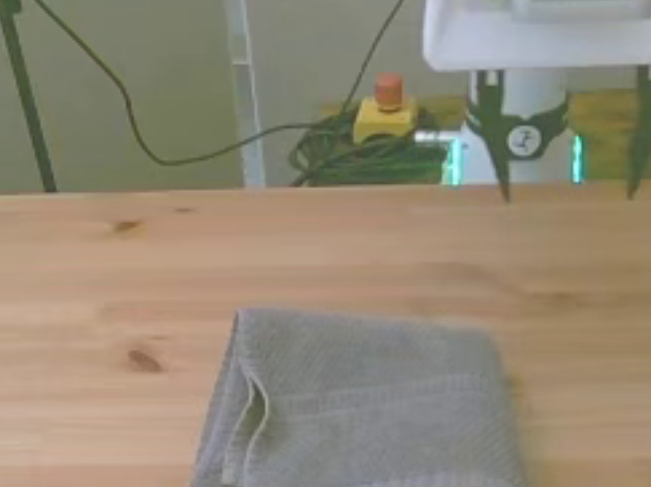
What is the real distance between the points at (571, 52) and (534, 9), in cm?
3.8
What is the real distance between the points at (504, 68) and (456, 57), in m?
0.036
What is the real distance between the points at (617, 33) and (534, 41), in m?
0.054
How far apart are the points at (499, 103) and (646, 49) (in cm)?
10.2
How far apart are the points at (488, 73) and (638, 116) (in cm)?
10.6
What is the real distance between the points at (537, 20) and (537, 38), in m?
0.012
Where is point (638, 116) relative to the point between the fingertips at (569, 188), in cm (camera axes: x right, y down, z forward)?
4.0, -4.6, -3.8
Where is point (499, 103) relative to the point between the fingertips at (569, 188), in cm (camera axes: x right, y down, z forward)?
-5.4, -5.6, -3.3
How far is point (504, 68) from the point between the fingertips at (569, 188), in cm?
10.3
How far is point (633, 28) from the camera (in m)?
0.688
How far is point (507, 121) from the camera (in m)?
0.730
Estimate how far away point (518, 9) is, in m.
0.690
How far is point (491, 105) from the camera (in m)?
0.726
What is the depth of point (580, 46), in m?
0.697
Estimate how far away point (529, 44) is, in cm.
69.9
